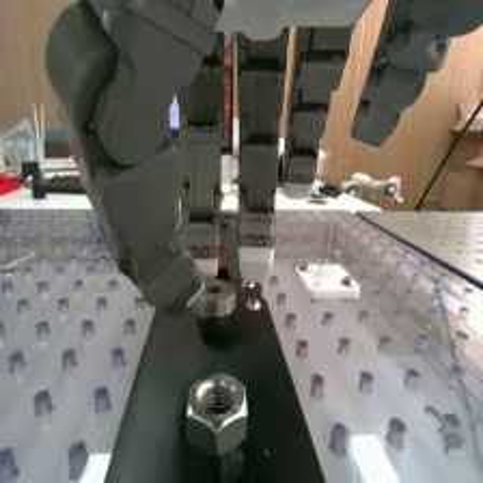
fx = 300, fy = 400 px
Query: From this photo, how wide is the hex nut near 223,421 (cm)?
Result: 1.8cm or so.
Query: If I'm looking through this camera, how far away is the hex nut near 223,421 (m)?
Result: I'd say 0.084m.
